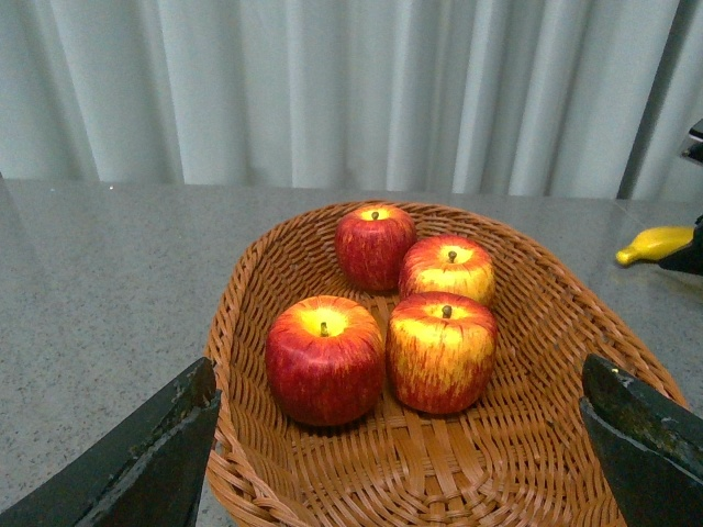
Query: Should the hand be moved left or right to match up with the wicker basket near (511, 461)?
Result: right
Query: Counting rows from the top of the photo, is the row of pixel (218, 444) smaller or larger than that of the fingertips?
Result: larger
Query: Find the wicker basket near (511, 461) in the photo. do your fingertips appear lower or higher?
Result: higher
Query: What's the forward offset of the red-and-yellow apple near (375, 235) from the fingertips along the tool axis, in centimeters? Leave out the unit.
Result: 23.3
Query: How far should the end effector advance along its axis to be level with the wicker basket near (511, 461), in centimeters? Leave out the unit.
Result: 7.6
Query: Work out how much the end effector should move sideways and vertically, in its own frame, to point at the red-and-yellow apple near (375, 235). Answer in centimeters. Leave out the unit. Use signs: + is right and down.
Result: (1.0, 7.9)
